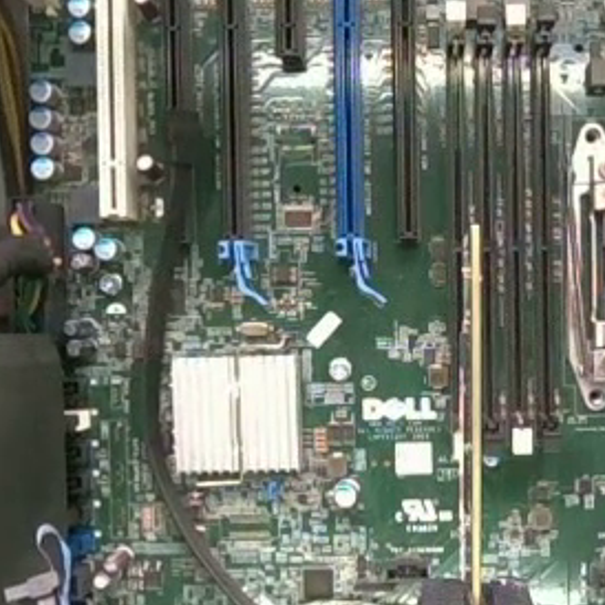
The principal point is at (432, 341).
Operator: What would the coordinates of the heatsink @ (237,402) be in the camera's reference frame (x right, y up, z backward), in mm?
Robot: [-70, -22, -311]
